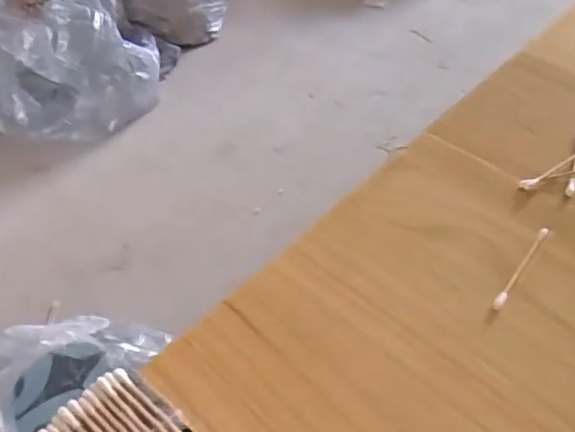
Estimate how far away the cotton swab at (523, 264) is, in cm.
34.5
